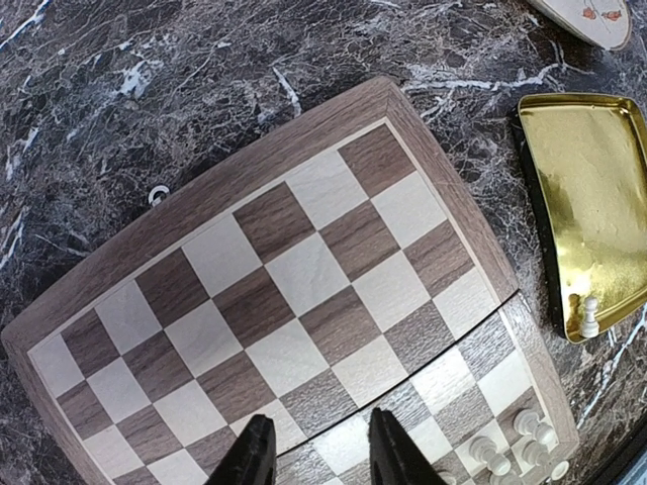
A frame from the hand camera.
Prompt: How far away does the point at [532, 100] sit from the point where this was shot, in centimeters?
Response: 19.8 cm

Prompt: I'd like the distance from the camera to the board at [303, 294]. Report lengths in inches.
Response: 6.5 in

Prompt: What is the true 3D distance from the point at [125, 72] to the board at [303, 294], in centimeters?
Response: 18.9 cm

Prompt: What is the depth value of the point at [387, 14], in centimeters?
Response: 20.6 cm

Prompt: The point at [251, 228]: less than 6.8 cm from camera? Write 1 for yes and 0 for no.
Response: 0

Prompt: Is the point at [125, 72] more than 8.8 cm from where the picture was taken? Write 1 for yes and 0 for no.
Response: 1

